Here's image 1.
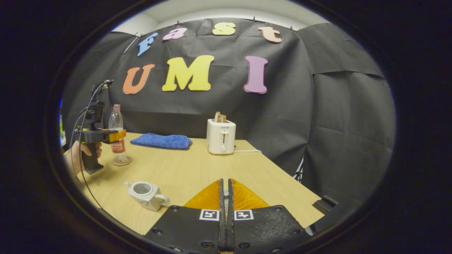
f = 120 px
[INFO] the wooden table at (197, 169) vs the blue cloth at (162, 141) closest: the wooden table
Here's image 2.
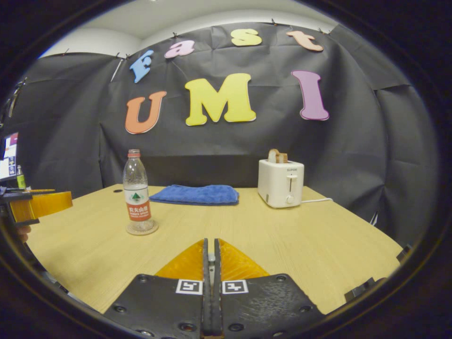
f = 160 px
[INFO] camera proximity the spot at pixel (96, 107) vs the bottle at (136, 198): the bottle at (136, 198)
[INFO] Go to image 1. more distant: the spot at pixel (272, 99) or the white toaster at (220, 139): the spot at pixel (272, 99)
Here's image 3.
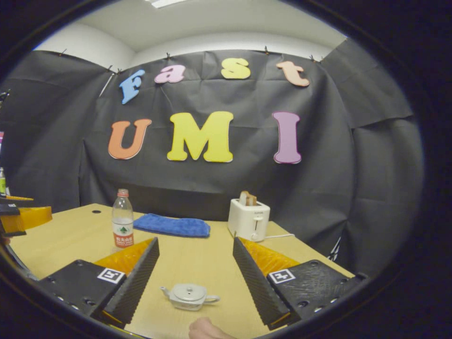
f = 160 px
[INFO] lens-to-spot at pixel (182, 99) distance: 86 centimeters
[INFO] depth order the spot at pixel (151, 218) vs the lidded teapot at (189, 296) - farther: the spot at pixel (151, 218)
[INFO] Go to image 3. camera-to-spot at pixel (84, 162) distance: 76 centimeters
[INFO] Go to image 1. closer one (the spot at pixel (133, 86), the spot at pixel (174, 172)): the spot at pixel (174, 172)
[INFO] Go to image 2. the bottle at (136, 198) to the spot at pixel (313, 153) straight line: 79 centimeters
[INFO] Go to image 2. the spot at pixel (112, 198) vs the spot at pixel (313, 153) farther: the spot at pixel (313, 153)
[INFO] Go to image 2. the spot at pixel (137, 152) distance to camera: 32 centimeters
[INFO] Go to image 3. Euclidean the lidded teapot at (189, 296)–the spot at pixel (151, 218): 63 centimeters
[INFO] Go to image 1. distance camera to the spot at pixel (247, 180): 36 centimeters
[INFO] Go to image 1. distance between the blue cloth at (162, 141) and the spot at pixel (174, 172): 35 centimeters
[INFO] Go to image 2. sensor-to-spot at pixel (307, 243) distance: 28 centimeters
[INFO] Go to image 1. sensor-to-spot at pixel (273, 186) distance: 32 centimeters
